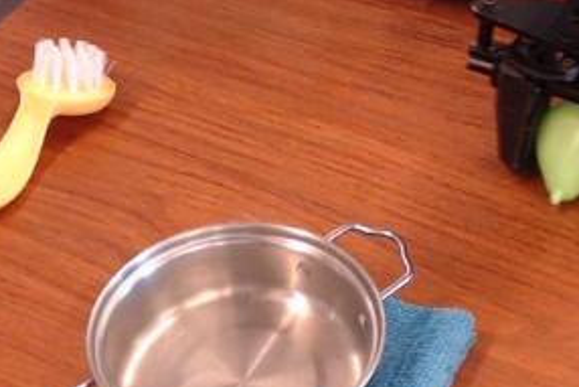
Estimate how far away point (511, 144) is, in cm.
49.3
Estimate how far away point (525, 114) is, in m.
0.48
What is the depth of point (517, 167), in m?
0.50
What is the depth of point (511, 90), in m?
0.47
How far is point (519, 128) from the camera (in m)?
0.49
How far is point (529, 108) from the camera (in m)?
0.48
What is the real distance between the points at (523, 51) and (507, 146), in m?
0.04
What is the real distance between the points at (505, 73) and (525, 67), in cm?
0.8
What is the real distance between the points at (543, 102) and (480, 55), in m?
0.04
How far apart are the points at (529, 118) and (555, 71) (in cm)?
2.4
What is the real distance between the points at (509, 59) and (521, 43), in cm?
0.8
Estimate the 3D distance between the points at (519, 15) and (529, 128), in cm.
4.9
